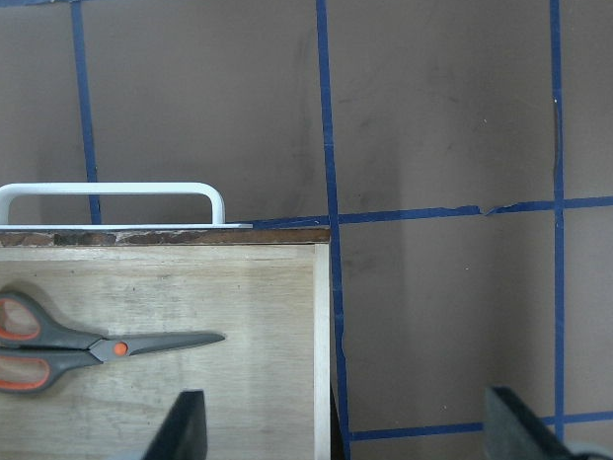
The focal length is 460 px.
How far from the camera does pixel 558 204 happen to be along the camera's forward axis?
480 millimetres

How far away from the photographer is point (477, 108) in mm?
469

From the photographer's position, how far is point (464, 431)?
1.651 feet

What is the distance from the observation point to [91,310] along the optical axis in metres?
0.363

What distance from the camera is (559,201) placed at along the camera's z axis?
480 millimetres

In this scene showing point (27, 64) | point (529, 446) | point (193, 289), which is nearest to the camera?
point (529, 446)

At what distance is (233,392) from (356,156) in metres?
0.257

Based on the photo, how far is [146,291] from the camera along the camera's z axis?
1.188 feet

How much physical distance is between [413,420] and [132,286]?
1.092 ft

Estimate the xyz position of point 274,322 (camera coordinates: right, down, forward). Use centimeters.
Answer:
(-2.5, 7.4, 36.5)

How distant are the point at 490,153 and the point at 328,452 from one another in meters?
0.330

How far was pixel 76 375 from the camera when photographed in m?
0.364

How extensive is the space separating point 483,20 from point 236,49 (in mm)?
253

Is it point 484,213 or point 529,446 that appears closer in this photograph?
point 529,446

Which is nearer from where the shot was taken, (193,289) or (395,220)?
(193,289)

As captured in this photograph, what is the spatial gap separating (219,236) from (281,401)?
152 millimetres

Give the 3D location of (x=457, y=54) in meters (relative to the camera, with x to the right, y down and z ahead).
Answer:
(0.154, -0.179, 0.464)

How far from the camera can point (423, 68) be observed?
464 millimetres

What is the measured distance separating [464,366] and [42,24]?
0.564 metres

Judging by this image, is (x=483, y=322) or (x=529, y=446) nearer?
(x=529, y=446)

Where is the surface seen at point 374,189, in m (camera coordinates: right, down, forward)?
(0.071, -0.043, 0.476)

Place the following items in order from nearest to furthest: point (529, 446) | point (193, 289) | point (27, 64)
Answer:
1. point (529, 446)
2. point (193, 289)
3. point (27, 64)

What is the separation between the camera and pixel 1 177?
18.50 inches
